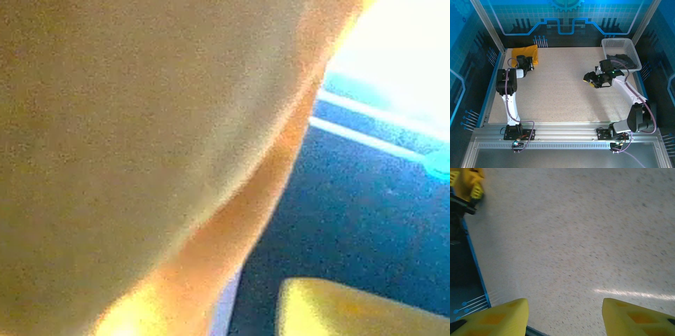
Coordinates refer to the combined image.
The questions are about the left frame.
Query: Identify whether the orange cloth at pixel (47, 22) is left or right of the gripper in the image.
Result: left
